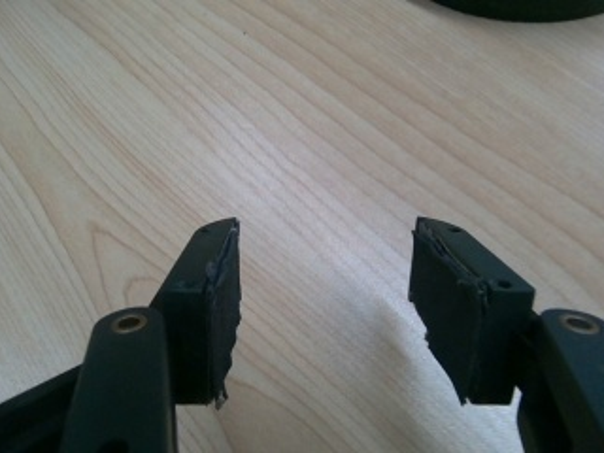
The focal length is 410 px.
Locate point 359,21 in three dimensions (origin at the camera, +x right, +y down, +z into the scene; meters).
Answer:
(0.027, -0.097, 0.194)

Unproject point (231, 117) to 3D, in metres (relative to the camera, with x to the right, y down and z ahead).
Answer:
(-0.031, -0.047, 0.178)

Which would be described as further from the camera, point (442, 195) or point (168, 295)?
point (442, 195)

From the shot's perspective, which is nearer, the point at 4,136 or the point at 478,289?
the point at 478,289

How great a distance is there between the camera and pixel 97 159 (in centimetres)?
17.5

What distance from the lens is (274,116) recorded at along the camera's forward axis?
176mm

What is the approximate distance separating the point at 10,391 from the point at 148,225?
0.073 metres

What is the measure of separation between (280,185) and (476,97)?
0.294 ft

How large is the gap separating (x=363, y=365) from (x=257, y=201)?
0.071 meters

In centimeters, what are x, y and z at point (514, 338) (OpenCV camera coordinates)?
(3.8, 2.0, 7.3)

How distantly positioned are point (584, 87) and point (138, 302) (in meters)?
0.194

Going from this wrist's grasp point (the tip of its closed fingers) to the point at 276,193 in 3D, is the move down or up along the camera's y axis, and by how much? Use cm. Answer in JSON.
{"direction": "up", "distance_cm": 1.9}

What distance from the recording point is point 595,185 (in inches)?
5.92

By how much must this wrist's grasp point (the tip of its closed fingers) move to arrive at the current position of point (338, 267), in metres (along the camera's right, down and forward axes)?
(0.007, 0.008, 0.033)

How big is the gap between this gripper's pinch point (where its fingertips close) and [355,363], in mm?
44

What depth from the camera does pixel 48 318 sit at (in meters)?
0.147

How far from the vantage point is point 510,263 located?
0.141 m

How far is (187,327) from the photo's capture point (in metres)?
0.072

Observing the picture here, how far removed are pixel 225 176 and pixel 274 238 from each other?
35 mm

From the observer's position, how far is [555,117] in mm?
163

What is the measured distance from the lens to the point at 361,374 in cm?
13.1

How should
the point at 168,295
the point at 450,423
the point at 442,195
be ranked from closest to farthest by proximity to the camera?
the point at 168,295
the point at 450,423
the point at 442,195

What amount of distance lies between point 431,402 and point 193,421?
7.5 centimetres

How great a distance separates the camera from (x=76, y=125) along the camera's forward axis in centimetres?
18.4

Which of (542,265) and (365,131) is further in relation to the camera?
(365,131)

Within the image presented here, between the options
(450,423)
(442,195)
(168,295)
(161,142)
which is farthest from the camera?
(161,142)

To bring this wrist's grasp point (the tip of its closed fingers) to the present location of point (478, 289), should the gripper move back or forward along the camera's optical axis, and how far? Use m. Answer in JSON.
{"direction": "back", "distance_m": 0.039}
